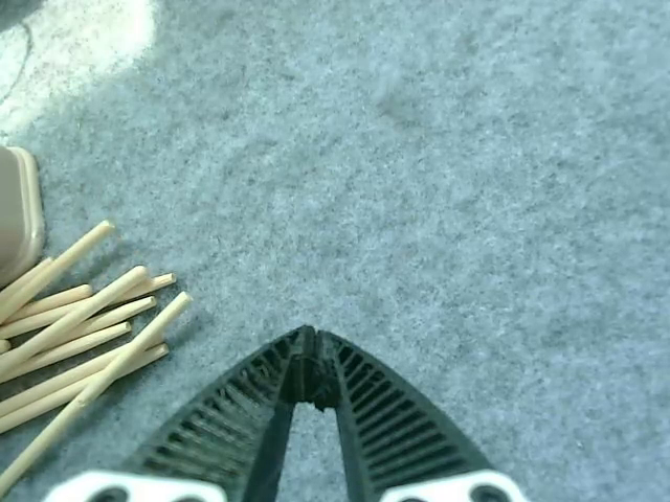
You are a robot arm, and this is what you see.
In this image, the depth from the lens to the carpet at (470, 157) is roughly 7 inches.
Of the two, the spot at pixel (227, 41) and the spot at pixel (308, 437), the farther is the spot at pixel (227, 41).
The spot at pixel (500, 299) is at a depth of 6 inches.
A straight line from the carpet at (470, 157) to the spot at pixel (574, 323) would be 3 inches long.
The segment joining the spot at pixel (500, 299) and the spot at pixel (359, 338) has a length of 2 inches.
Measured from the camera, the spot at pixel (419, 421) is 4 inches away.
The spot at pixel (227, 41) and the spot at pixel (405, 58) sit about 3 inches from each other.
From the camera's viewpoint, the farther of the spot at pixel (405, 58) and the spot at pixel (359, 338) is the spot at pixel (405, 58).
